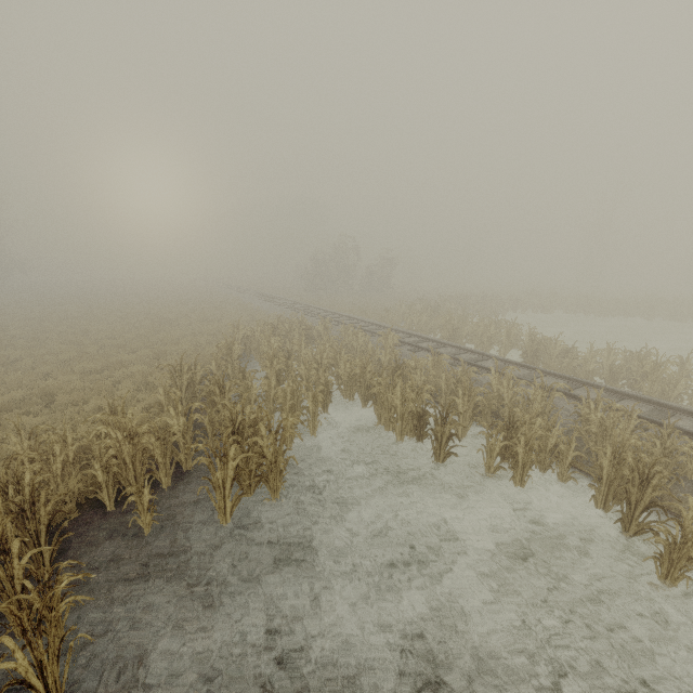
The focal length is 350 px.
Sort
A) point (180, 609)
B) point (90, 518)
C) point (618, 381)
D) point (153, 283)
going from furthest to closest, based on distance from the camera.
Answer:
point (153, 283) > point (618, 381) > point (90, 518) > point (180, 609)

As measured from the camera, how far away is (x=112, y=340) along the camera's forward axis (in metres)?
19.2

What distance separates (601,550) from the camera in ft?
20.6

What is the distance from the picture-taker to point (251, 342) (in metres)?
15.8

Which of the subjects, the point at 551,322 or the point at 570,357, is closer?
the point at 570,357

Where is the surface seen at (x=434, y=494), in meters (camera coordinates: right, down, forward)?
(1.94, 3.26, 7.63)

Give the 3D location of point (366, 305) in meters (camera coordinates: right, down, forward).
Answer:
(1.90, -3.85, 32.84)

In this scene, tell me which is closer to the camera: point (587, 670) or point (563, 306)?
point (587, 670)

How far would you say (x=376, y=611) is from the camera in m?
5.07

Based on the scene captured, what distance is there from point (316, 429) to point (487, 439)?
4.41 m

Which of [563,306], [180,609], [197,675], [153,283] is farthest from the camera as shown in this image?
[153,283]

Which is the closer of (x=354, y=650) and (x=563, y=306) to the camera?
(x=354, y=650)

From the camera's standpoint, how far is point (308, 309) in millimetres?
28734

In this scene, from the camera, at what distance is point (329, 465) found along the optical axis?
8.56 m

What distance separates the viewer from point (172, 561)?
5.78 m

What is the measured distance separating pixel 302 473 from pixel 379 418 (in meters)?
3.11

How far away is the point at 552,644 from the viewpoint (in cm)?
470

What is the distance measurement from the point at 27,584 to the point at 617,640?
7706 millimetres

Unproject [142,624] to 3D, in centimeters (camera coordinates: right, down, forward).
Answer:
(-283, 384, 480)

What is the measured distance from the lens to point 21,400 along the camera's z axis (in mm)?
11703

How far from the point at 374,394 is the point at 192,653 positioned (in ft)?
24.7

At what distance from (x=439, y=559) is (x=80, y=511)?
687 centimetres
